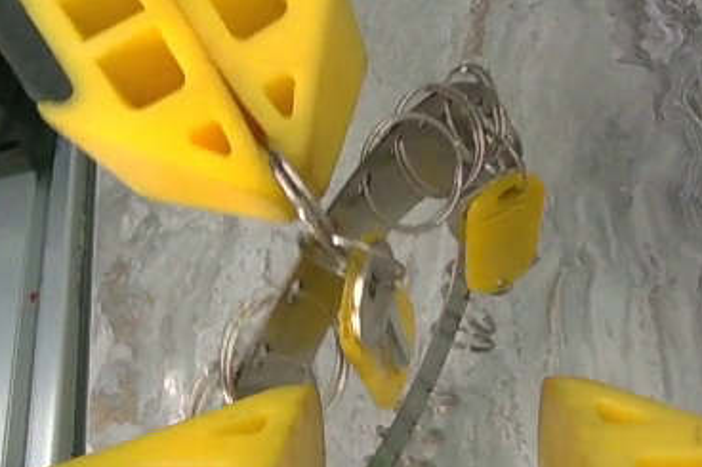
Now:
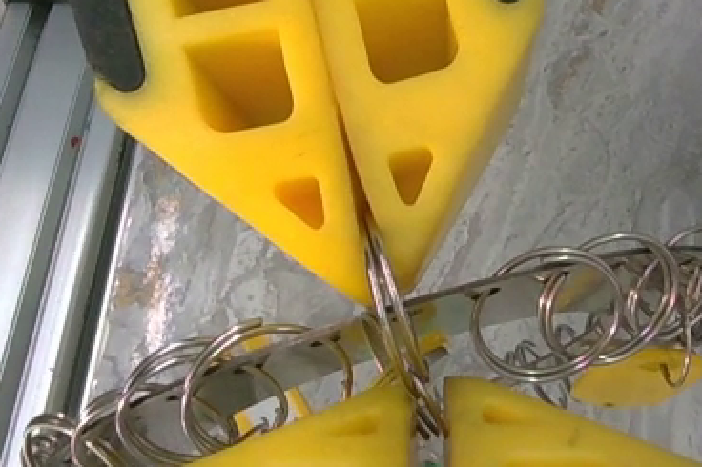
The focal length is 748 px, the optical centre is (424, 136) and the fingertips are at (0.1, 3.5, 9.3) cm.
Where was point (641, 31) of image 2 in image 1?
[521, 60]
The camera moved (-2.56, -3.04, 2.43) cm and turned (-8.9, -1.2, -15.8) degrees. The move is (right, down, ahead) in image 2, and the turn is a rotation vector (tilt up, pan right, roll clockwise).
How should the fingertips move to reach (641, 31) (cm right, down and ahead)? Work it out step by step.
In image 1: (521, 60)
Lens distortion: small
Corrected for the turn = (521, 60) rotated by (8.9, 1.2, 15.8) degrees = (573, -26)
Parallax in x = 573 - 641 = -68 px
Pixels from centre = 573 - 424 = 149 px
Depth = (focal length × move right - pixels from centre × move ahead) / parallax = (748 × (-2.56) - 149 × 2.43) / (-68) = (-1914.88 - 362.07) / (-68) = -2276.95 / (-68) = 33.5 cm
Right of the camera = (x - centre x) × depth / focal length = (641 - 424) × 33.5 / 748 = 9.7 cm
Down from the camera = (y - centre y) × depth / focal length = (31 - 136) × 33.5 / 748 = -4.7 cm
From the fingertips = (right, down, depth) - fingertips = (9.7, -4.7, 33.5) - (0.1, 3.5, 9.3) = (9.6, -8.2, 24.2) cm
Would closing now pinch that exact spot? no
